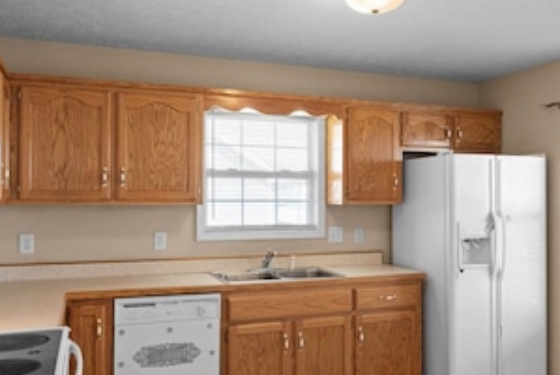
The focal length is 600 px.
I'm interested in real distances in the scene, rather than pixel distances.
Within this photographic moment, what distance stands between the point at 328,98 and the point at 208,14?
4.21ft

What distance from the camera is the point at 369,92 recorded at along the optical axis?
473cm

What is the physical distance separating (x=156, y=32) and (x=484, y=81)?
9.07ft

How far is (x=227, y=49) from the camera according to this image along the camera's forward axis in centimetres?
408

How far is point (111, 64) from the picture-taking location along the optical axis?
162 inches

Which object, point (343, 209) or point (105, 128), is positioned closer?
point (105, 128)

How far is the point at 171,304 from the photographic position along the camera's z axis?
11.7ft

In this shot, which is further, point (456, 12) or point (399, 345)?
point (399, 345)

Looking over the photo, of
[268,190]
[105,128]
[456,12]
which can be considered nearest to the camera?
[456,12]

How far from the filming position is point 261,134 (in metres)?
4.46

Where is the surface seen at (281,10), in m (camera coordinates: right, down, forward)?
(0.02, -0.94, 3.23)

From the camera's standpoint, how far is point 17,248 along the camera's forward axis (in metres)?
3.88

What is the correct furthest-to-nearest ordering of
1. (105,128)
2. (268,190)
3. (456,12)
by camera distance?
(268,190) > (105,128) > (456,12)

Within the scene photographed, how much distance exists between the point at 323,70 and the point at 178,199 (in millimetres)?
1537

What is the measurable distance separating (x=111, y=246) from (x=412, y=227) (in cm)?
214

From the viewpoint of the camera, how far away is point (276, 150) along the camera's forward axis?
450 cm

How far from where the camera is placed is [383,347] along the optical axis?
4029mm

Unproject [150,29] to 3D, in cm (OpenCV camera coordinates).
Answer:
(-76, -94, 364)

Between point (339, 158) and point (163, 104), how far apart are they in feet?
4.23

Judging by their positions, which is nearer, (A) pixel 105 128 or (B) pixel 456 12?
(B) pixel 456 12

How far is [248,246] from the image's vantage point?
4.36 m

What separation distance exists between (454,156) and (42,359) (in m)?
2.87

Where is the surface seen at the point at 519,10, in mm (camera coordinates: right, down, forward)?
(1279, -941, 3129)
